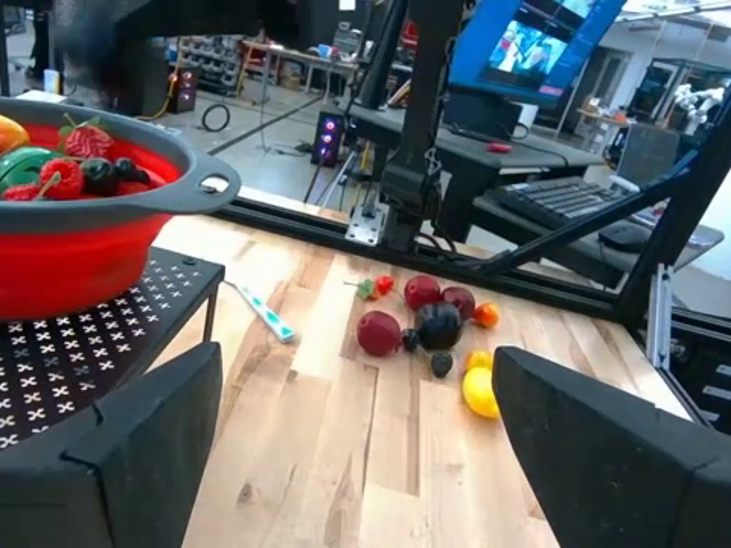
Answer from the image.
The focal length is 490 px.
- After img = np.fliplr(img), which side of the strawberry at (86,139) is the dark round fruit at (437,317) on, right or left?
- Left
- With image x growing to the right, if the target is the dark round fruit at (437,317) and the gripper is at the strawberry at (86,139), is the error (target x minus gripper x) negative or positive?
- Positive
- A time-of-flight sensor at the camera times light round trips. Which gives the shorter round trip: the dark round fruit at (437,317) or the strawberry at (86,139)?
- The strawberry
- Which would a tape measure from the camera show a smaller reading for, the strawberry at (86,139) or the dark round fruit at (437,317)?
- The strawberry
